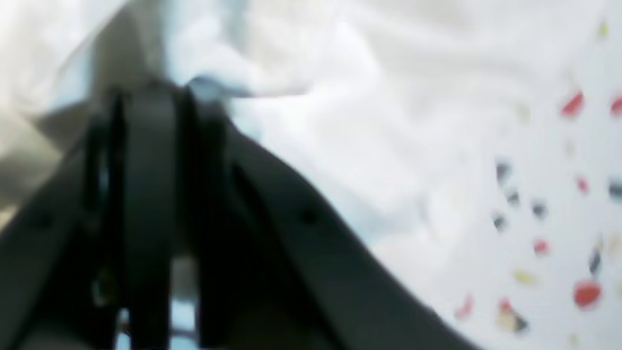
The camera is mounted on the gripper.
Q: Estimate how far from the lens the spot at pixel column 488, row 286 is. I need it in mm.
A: 267
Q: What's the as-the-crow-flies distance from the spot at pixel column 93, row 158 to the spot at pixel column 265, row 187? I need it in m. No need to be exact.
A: 0.03
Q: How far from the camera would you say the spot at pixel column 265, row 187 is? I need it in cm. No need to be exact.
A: 9
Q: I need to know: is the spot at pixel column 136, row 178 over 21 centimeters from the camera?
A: no
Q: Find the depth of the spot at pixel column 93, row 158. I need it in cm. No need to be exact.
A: 9
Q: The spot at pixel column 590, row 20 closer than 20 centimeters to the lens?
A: no
